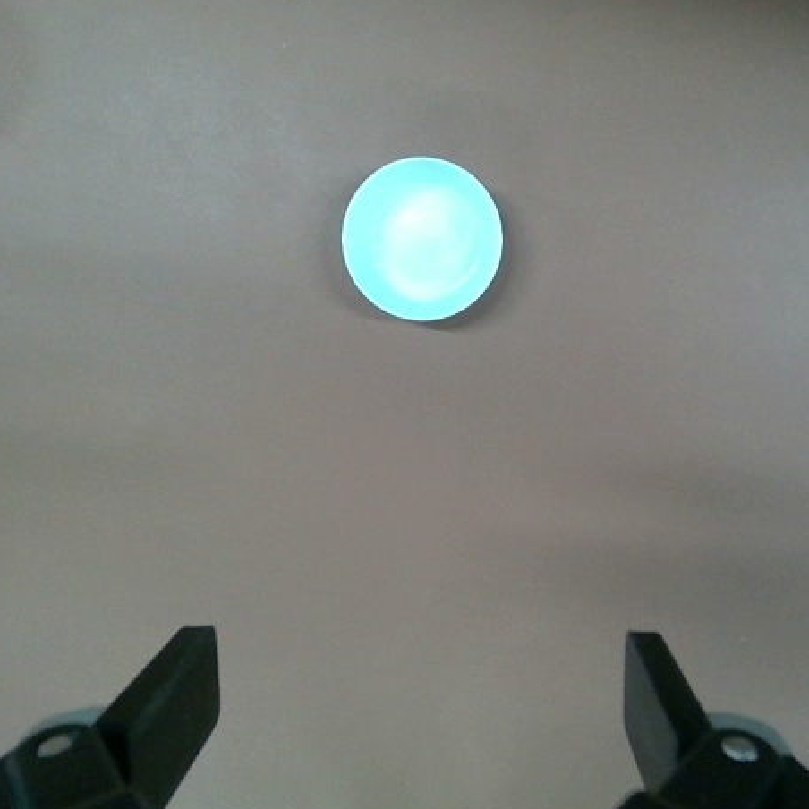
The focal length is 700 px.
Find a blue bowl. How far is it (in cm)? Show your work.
Location: (423, 240)
Edge pixels: (422, 158), (422, 321)
Span in the image = 321 − 158 = 163 px
True span ≈ 12.2 cm
Depth = focal length × true span / span in the image = 700 × 12.2 / 163 = 52.4 cm
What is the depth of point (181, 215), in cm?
55.5
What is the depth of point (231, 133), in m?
0.545
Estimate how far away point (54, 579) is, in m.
0.599
